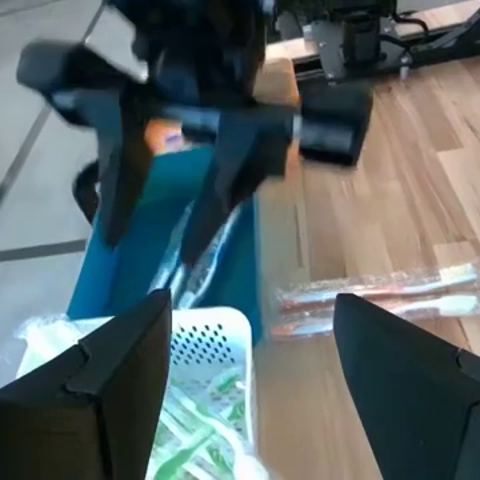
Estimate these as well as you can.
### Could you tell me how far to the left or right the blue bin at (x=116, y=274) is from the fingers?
left: 129 millimeters

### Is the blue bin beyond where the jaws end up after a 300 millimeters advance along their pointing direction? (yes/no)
yes

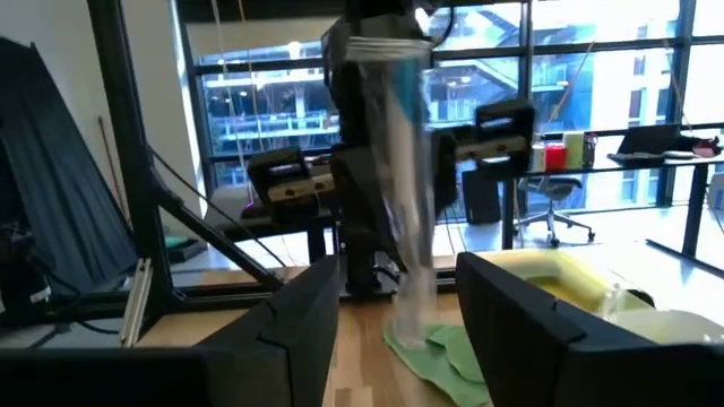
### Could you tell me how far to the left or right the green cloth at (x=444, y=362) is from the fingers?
right: 86 millimeters

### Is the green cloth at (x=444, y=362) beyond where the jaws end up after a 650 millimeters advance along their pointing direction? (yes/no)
no

